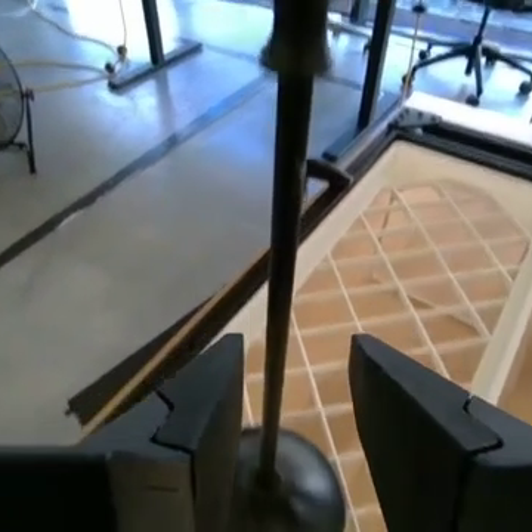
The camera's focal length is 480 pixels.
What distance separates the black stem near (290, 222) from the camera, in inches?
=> 4 inches
